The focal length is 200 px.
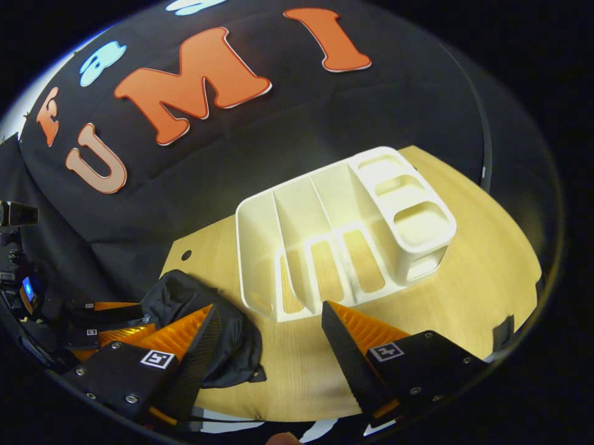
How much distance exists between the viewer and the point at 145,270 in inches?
29.46

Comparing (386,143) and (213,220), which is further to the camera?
(213,220)

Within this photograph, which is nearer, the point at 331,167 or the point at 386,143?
the point at 331,167

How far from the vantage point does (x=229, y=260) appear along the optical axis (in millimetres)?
544

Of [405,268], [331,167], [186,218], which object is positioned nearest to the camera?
[405,268]

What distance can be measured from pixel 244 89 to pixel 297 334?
61.9 cm

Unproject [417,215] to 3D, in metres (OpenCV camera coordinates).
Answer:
(0.183, -0.013, 0.263)

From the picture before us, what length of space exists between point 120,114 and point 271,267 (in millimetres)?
658

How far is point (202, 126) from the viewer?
17.09 inches

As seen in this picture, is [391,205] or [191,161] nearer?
[391,205]

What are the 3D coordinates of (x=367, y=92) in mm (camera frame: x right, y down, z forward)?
(215, -402, 415)

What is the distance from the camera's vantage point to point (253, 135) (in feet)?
1.598

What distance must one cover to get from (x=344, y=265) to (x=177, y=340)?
0.354 meters

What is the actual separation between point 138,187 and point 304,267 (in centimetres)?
62.0

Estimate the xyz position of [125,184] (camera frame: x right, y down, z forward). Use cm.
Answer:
(-58.6, -16.1, 49.3)

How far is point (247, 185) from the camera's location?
626mm

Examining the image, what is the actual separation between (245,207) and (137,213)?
1.813ft

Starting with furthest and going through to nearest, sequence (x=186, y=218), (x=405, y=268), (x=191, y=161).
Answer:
(x=186, y=218), (x=191, y=161), (x=405, y=268)

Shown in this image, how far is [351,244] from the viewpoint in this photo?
0.427 m

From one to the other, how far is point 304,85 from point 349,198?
341 millimetres

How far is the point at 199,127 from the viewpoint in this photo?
1.422 feet

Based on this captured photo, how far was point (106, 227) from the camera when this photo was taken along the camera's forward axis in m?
0.592

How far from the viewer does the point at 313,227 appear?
0.463 metres
